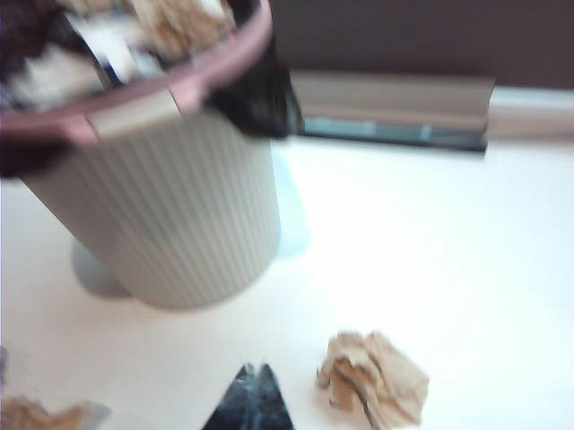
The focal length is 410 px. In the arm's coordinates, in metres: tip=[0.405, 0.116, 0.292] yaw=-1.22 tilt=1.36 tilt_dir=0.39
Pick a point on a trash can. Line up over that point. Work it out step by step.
Trash can: pixel (153, 205)
Going straight down, the gripper lands: below the image
Error right in the image ≈ -0.110 m
Error up in the image ≈ 0.170 m
Image right, in the arm's axes = (cos(yaw), sin(yaw)) = (cos(-1.22), sin(-1.22)) = (0.344, -0.939)
Image up, in the arm's axes = (-sin(yaw), cos(yaw)) = (0.939, 0.344)
Move = error right * image right + error up * image up = -0.110 * (0.344, -0.939) + 0.170 * (0.939, 0.344) = (0.122, 0.162) m
New position = tip + move = (0.405, 0.116) + (0.122, 0.162) = (0.527, 0.278) m
Length of the move = sqrt(0.122^2 + 0.162^2) = 0.203 m
Lined up to begin with (within 0.02 m)? 0.203 >= 0.02, so no
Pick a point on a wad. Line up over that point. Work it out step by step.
Wad: pixel (375, 376)
Going straight down, the gripper lands: below the image
Error right in the image ≈ 0.033 m
Error up in the image ≈ 0.098 m
Image right, in the arm's axes = (cos(yaw), sin(yaw)) = (cos(-1.22), sin(-1.22)) = (0.344, -0.939)
Image up, in the arm's axes = (-sin(yaw), cos(yaw)) = (0.939, 0.344)
Move = error right * image right + error up * image up = 0.033 * (0.344, -0.939) + 0.098 * (0.939, 0.344) = (0.103, 0.003) m
New position = tip + move = (0.405, 0.116) + (0.103, 0.003) = (0.508, 0.119) m
Length of the move = sqrt(0.103^2 + 0.003^2) = 0.103 m
Lined up to begin with (within 0.02 m)? 0.103 >= 0.02, so no
